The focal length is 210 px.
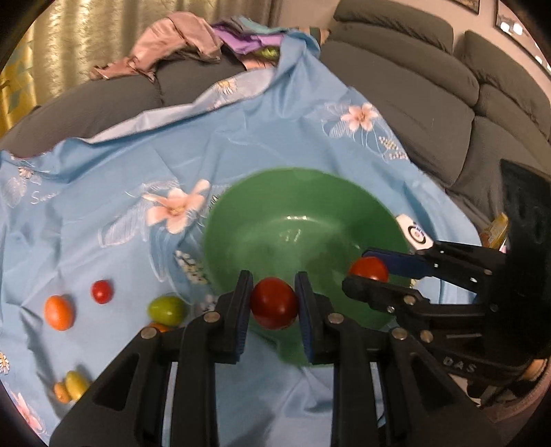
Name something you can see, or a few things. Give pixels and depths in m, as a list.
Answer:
- small red tomato [102,291]: 0.173 m
- green fruit [167,310]: 0.172 m
- dark red tomato [276,309]: 0.097 m
- green bowl [276,213]: 0.274 m
- blue flowered cloth [103,179]: 0.312 m

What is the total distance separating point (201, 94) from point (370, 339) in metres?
0.603

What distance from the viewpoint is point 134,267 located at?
218 millimetres

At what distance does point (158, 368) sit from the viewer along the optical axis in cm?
5.3

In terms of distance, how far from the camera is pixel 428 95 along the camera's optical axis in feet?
1.611

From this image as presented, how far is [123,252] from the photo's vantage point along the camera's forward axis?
0.222m

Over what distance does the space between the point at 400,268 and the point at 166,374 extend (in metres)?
0.161

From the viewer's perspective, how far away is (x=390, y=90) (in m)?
0.528

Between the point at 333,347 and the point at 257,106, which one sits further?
the point at 257,106

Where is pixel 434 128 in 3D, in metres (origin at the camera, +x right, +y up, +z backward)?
(0.515, 0.314, -0.491)

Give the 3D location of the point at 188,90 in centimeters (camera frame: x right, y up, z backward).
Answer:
(-23.1, 35.3, -44.1)

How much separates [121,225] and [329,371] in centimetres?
30.3

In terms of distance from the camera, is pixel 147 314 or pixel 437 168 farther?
pixel 437 168

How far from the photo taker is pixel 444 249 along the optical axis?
13.2 centimetres

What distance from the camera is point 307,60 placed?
533 millimetres

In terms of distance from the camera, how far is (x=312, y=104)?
0.571m

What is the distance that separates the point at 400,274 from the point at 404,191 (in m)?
0.322

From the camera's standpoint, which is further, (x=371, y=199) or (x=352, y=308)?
(x=371, y=199)
